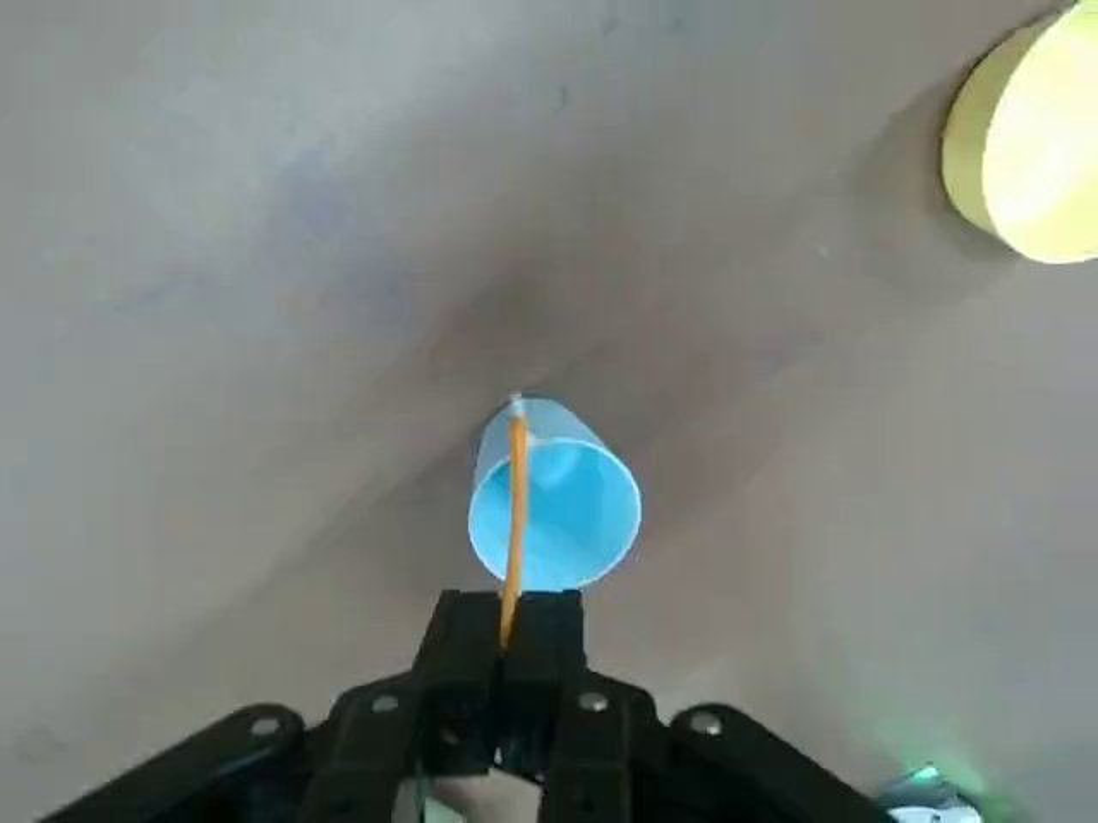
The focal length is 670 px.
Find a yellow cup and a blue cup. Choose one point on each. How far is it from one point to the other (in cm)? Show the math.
Yellow cup: pixel (1030, 144), depth ≈ 34.1 cm
Blue cup: pixel (553, 498), depth ≈ 36.3 cm
Gap in the image plane ≈ 30.9 cm
Depth gap = 36.3 - 34.1 = 2.2 cm
Distance = sqrt(gap in the image plane^2 + depth gap^2) = sqrt(30.9^2 + 2.2^2) = 31.0 cm
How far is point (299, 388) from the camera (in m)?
0.331
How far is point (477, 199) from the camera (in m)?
0.309
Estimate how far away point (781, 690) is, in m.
0.481
